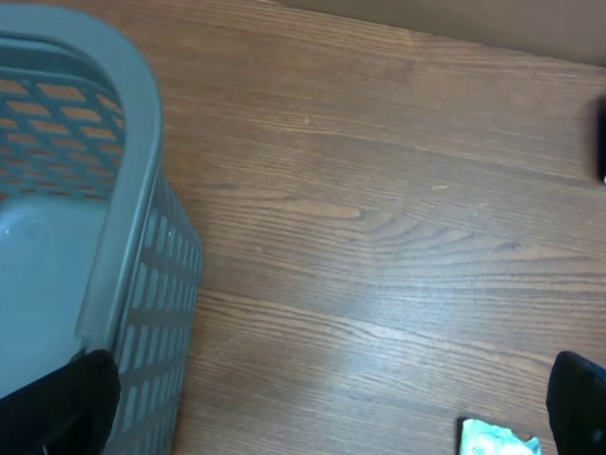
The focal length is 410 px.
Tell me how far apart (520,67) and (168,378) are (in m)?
0.540

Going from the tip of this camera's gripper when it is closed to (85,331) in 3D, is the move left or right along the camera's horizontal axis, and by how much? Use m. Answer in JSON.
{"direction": "left", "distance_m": 0.091}

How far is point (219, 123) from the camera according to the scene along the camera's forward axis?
0.506 metres

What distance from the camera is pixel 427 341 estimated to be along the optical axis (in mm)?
434

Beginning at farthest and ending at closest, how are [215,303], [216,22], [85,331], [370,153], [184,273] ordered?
[216,22], [370,153], [215,303], [184,273], [85,331]

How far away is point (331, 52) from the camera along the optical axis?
525 mm

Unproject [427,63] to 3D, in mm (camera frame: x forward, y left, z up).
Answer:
(515, -160, 209)

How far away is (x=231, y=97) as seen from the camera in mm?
513

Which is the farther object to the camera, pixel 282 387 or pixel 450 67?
pixel 450 67

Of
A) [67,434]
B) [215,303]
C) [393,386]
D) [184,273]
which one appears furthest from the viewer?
[215,303]

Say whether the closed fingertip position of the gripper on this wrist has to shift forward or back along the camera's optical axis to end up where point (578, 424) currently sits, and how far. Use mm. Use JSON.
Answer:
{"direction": "back", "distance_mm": 21}

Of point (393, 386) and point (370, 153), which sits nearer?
point (393, 386)

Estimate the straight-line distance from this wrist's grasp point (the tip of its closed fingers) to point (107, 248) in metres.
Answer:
0.120

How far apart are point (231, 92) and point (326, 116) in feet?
0.400

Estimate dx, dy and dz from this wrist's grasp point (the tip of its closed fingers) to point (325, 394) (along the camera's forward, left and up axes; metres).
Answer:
(0.331, -0.018, -0.140)

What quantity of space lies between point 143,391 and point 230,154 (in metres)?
0.292

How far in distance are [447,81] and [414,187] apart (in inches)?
5.94

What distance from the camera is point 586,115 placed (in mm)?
490

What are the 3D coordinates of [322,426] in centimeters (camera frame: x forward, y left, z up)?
(41.8, -2.0, -20.4)

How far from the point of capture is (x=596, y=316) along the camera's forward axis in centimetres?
43.2

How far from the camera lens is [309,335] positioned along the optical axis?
441mm

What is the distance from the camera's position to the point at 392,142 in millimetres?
491

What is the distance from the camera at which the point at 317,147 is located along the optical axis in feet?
1.618

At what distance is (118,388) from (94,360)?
0.047 ft

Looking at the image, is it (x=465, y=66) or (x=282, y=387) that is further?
(x=465, y=66)

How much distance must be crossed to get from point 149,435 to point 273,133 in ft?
1.108

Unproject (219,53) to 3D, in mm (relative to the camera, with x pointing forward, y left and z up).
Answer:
(530, 106, 222)
